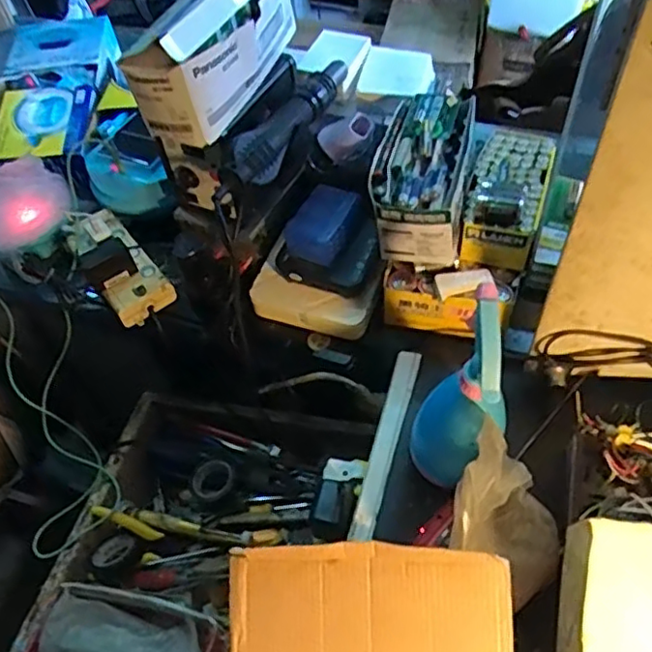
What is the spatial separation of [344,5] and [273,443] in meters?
2.15

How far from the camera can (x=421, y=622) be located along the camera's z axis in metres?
0.41

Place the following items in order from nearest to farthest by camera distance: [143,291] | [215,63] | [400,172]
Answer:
[215,63] < [400,172] < [143,291]

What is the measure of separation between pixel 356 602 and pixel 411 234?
36.2 centimetres

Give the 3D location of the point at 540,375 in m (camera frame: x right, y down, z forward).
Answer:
(0.224, 0.052, 0.657)

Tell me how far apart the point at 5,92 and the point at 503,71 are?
5.263 feet

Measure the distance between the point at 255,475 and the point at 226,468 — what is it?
39mm

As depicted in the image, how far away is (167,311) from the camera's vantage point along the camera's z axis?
2.574 ft

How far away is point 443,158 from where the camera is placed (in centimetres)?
67.4

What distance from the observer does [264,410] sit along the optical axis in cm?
79.7

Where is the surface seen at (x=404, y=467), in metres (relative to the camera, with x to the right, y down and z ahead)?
(0.078, 0.140, 0.620)

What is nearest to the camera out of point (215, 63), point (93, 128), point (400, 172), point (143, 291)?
point (215, 63)

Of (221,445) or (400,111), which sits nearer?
(400,111)

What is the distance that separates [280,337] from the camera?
75.7 cm

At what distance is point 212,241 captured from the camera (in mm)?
801

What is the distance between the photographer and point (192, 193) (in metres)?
0.73

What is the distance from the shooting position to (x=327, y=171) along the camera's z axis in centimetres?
72.0

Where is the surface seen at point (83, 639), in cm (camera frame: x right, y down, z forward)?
(-26.5, 34.3, 68.7)

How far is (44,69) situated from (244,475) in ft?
2.35

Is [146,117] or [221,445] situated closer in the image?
[146,117]

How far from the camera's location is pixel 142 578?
742 mm

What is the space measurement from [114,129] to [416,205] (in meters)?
0.50
